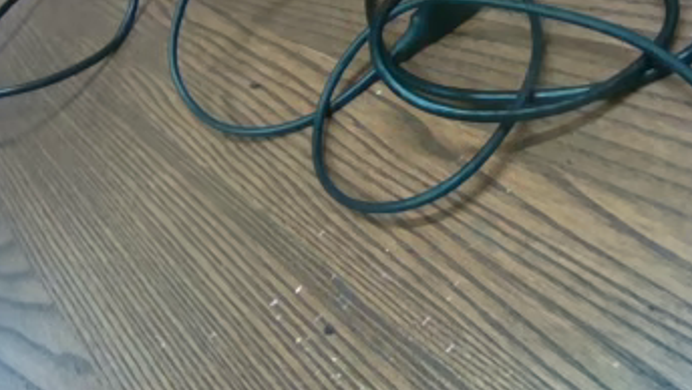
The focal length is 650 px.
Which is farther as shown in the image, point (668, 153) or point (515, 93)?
point (515, 93)

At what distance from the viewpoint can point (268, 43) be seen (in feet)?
1.075

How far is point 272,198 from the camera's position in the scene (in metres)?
0.268

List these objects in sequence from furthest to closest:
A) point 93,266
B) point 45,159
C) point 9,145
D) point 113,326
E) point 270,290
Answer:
point 9,145 → point 45,159 → point 93,266 → point 113,326 → point 270,290

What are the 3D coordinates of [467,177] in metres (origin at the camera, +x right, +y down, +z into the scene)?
(0.041, -0.006, 0.217)

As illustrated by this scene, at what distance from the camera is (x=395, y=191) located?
0.782 feet

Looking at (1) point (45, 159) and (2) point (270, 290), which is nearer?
(2) point (270, 290)

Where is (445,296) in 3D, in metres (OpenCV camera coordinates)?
(0.032, 0.032, 0.205)

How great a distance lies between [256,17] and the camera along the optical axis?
0.345 metres

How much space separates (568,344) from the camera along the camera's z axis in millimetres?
177

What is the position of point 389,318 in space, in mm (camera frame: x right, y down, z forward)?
(14, 40, 211)

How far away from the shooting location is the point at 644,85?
0.209 meters

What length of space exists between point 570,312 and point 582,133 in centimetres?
6.3

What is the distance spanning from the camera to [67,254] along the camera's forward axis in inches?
12.54

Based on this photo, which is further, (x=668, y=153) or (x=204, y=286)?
(x=204, y=286)

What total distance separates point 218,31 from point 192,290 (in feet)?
0.511

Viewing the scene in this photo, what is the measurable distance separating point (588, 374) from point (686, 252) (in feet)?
0.145

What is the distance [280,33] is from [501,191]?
0.524ft

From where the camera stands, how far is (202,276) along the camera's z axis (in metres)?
0.264

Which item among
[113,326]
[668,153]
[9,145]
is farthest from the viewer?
[9,145]

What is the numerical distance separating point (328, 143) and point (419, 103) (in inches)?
2.00

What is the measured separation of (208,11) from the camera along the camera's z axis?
0.373 meters

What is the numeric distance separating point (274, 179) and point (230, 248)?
0.033m
